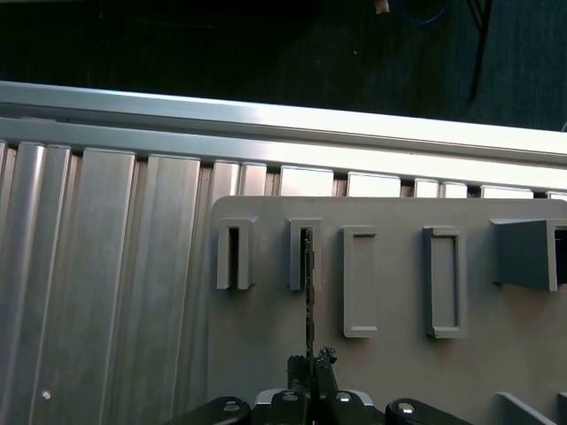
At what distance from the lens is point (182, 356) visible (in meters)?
0.20

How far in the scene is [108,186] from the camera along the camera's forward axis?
0.20 meters

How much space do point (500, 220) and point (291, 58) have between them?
3.050 feet

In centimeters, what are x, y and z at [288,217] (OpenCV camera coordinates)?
(0.3, 0.0, 19.5)

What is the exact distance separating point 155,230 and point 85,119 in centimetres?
8.1

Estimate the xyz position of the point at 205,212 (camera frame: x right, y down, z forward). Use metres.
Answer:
(-0.044, -0.003, 0.203)

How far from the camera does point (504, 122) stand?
3.285ft

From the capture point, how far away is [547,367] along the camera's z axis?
0.19 m

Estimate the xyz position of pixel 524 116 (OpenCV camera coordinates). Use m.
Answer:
(0.702, -0.292, 1.005)

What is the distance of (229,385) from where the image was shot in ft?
0.63

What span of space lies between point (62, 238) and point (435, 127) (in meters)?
0.23

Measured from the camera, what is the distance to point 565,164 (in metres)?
0.21

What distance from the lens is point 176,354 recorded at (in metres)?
0.20

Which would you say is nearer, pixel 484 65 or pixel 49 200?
pixel 49 200

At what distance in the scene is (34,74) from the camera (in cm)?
102.3

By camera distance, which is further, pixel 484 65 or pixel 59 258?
pixel 484 65

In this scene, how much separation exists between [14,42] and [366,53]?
103.0 centimetres

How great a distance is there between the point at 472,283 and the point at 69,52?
122.3cm

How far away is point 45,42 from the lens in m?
1.02

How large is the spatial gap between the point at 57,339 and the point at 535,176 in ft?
0.96
